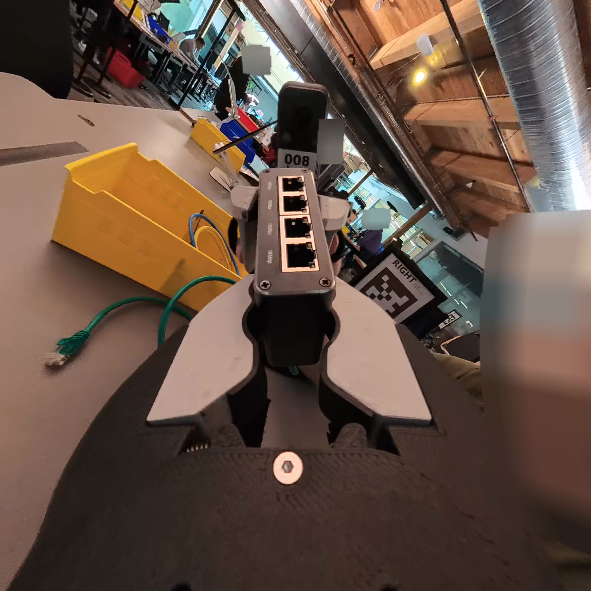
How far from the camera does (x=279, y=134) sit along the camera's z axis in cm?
22.7

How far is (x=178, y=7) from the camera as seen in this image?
438.7cm

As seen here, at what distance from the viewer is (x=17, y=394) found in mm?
194

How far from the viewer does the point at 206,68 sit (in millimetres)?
4966

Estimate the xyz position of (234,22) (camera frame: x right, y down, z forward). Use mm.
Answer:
(-1170, -5232, 4749)

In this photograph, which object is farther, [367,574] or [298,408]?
[298,408]

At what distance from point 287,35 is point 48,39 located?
5.847 meters

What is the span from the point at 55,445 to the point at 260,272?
233 millimetres

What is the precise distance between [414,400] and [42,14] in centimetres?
119.9

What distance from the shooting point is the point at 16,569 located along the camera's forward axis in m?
0.146

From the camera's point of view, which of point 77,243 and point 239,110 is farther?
point 239,110

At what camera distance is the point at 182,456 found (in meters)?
0.052

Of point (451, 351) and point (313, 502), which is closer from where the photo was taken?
point (313, 502)

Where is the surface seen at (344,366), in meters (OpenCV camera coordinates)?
(0.015, 0.022, 0.076)

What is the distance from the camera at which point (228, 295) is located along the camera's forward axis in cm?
11.0

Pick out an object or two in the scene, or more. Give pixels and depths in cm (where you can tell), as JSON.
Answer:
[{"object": "green cord", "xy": [124, 302]}, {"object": "switch", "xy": [292, 255], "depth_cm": 10.0}, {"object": "grey table", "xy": [47, 287], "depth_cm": 26.5}, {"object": "yellow bin", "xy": [128, 204]}]

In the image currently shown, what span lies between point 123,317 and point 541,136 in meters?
3.429

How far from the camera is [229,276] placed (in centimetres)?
35.9
